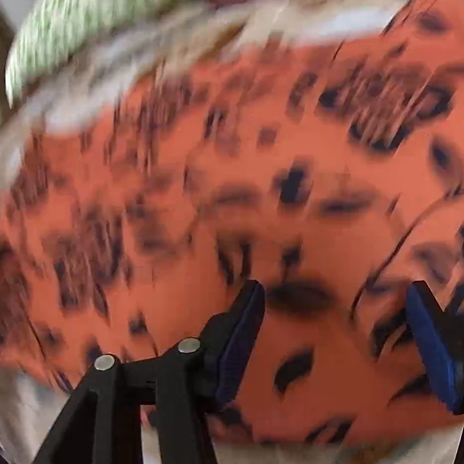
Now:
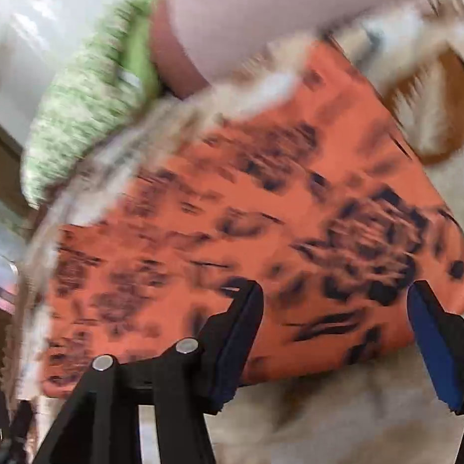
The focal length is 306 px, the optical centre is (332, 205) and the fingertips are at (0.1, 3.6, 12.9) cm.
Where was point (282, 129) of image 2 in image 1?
[387, 74]
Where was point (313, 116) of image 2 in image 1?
[439, 72]
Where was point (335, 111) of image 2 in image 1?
out of view
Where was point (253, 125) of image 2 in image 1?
[337, 57]
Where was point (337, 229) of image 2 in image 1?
out of view
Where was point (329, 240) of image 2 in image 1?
out of view
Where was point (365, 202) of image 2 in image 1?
out of view
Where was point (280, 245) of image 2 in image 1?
[383, 240]
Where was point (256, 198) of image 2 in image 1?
[342, 158]
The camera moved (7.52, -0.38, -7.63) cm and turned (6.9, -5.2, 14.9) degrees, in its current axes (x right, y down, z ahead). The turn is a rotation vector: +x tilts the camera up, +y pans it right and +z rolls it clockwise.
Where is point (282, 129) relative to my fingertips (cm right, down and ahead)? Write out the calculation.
Same point in image 1: (387, 74)
Lens distortion: noticeable, but triangulation still works here
Corrected for the turn = (387, 74) rotated by (-6.9, 5.2, -14.9) degrees = (383, 101)
Parallax in x = 383 - 282 = 101 px
Pixels from centre = 383 - 332 = 51 px
Depth = (focal length * move right - pixels from centre * move ahead) / parallax = (306 * 7.52 - 51 * (-7.63)) / 101 = (2301.12 - (-389.13)) / 101 = 2690.25 / 101 = 26.6 cm
Right of the camera = (x - centre x) * depth / focal length = (282 - 332) * 26.6 / 306 = -4.3 cm
Down from the camera = (y - centre y) * depth / focal length = (129 - 205) * 26.6 / 306 = -6.6 cm
Offset = (right, down, depth) - fingertips = (-4.3, -6.6, 26.6) - (0.1, 3.6, 12.9) = (-4.4, -10.2, 13.7) cm
Is that point where the fingertips would close? no
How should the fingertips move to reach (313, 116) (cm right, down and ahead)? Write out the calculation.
Same point in image 1: (439, 72)
Lens distortion: noticeable, but triangulation still works here
Corrected for the turn = (439, 72) rotated by (-6.9, 5.2, -14.9) degrees = (432, 85)
Parallax in x = 432 - 313 = 119 px
Pixels from centre = 432 - 332 = 100 px
Depth = (focal length * move right - pixels from centre * move ahead) / parallax = (306 * 7.52 - 100 * (-7.63)) / 119 = (2301.12 - (-763)) / 119 = 3064.12 / 119 = 25.7 cm
Right of the camera = (x - centre x) * depth / focal length = (313 - 332) * 25.7 / 306 = -1.6 cm
Down from the camera = (y - centre y) * depth / focal length = (116 - 205) * 25.7 / 306 = -7.5 cm
Offset = (right, down, depth) - fingertips = (-1.6, -7.5, 25.7) - (0.1, 3.6, 12.9) = (-1.7, -11.1, 12.8) cm
Is that point where the fingertips would close? no
